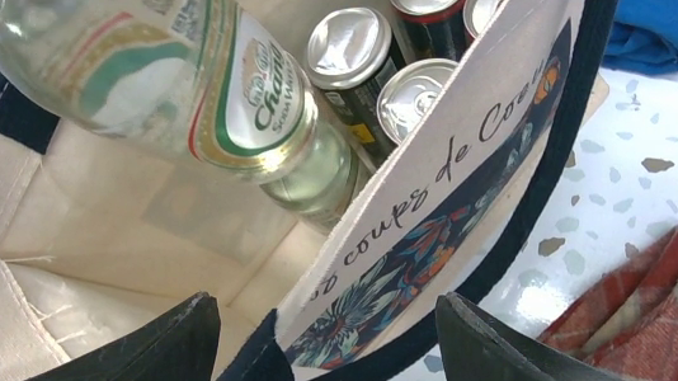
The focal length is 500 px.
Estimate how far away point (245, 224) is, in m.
0.397
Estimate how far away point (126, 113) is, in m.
0.171
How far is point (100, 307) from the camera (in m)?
0.245
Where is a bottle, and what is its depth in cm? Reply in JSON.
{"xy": [107, 26], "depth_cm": 15.0}
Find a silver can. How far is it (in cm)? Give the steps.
Pixel: (412, 90)
Opposite edges: (383, 130), (435, 59)
Size in pixels = sqrt((435 - 383)^2 + (130 - 59)^2) = 88 px
True size: about 4.6 cm
Distance = focal length * true size / size in pixels = 500 * 4.6 / 88 = 26.1 cm
